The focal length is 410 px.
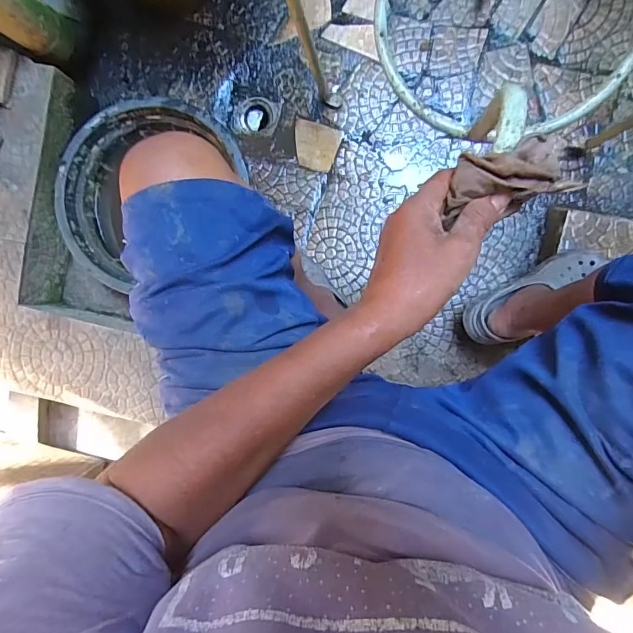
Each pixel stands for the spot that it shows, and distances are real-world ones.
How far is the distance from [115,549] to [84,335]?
66.9cm

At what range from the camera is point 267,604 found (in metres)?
0.177

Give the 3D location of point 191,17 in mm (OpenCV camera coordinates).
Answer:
(-270, -644, 879)

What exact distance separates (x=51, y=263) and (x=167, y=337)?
25.17 inches

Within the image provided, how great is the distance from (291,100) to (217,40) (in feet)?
0.669

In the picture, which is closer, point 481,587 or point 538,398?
point 481,587

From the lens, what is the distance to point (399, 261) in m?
0.291

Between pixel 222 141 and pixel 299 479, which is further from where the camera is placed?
pixel 222 141

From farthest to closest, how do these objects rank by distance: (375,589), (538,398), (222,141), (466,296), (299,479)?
(466,296), (222,141), (538,398), (299,479), (375,589)

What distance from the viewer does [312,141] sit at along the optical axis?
88.8cm

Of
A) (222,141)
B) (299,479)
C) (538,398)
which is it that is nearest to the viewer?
(299,479)

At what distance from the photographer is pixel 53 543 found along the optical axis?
0.204 metres

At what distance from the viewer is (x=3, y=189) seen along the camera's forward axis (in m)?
0.776

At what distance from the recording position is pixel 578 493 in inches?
12.72

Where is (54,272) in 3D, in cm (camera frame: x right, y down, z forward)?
(-55.5, -9.3, 86.4)

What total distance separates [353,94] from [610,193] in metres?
0.560

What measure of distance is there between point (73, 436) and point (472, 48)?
1.280m

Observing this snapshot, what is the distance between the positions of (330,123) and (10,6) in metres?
0.583

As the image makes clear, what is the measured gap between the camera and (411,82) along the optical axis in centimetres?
85.4

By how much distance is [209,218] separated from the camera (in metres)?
0.401

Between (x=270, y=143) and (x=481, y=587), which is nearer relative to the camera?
(x=481, y=587)

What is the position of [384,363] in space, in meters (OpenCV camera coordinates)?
(0.145, 0.100, 0.864)

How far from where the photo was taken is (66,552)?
0.204 m
